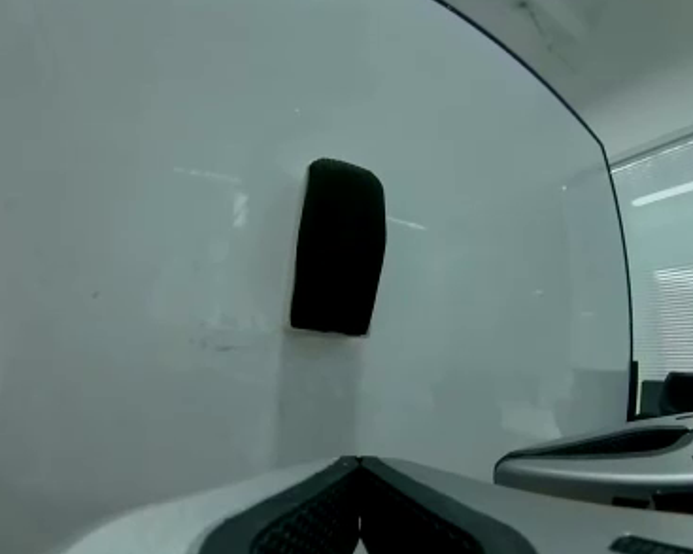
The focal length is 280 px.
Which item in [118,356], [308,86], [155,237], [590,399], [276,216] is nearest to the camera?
[118,356]

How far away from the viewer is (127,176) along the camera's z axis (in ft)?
0.51

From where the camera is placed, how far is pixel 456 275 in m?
0.25

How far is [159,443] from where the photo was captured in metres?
0.13

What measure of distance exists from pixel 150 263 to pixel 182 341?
0.05m

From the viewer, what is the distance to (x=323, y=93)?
22.6cm

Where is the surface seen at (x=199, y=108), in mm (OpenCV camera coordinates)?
(-104, -123, 182)

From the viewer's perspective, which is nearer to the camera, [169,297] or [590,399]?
[169,297]

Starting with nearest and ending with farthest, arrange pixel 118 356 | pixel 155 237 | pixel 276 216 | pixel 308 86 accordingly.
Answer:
pixel 118 356 < pixel 155 237 < pixel 276 216 < pixel 308 86

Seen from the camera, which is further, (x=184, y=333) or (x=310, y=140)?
(x=310, y=140)

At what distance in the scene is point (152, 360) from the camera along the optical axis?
0.472 ft

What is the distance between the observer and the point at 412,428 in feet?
0.66

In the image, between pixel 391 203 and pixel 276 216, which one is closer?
pixel 276 216

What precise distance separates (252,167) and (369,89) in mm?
143

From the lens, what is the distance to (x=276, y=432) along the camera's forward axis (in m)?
0.16

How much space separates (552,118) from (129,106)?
2.008ft

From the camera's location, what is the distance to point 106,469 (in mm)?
117

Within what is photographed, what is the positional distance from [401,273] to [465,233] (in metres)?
0.09

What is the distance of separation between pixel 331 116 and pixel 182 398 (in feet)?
0.76

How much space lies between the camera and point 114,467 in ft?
0.39

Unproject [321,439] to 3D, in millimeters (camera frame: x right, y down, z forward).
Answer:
(-17, 109, 173)

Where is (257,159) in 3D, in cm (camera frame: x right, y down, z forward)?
(-6.2, -8.3, 19.3)

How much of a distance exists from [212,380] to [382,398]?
11.9cm
